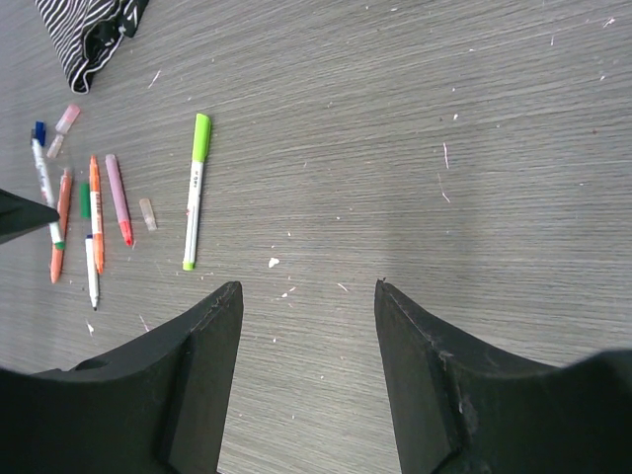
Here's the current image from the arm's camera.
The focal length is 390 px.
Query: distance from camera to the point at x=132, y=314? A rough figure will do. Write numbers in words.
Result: forty-one centimetres
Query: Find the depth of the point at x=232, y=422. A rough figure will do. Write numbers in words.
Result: thirty-four centimetres
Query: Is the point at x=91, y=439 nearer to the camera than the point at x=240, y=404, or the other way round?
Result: the point at x=91, y=439
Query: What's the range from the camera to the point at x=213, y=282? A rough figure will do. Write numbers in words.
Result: thirty-five centimetres
